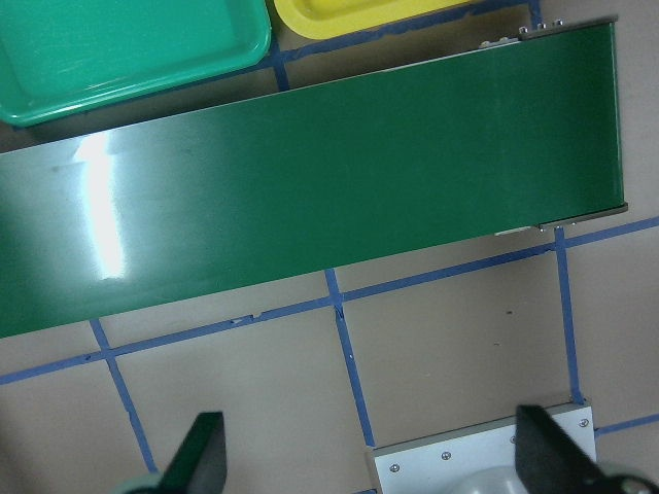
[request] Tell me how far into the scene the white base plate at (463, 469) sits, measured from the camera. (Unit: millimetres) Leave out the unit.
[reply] 547
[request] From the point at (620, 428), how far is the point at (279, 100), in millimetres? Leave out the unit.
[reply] 533
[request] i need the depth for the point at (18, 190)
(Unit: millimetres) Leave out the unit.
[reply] 382
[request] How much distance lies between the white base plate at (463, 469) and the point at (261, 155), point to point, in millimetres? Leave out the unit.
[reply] 422
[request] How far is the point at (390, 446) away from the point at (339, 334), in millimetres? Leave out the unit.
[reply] 153
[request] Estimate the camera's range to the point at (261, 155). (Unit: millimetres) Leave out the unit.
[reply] 382
